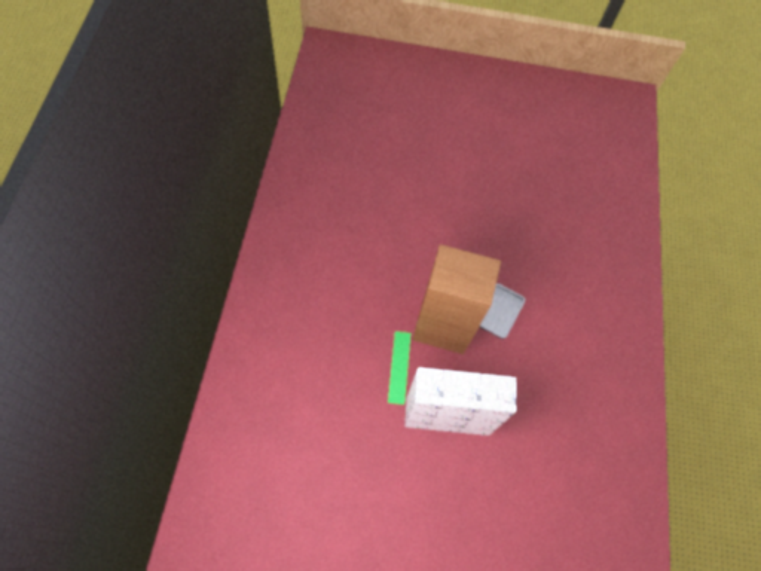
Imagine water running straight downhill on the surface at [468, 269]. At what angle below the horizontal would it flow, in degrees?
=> 0
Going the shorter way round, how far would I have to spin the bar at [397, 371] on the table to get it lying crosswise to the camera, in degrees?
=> 84
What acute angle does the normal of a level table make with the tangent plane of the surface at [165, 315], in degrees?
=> 0
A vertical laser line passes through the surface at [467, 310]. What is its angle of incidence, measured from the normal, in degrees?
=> 90
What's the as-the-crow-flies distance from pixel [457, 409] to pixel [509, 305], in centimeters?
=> 32.3
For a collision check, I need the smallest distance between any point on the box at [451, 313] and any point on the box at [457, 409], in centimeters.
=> 9.3
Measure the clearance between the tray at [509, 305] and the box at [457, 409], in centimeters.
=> 13.2
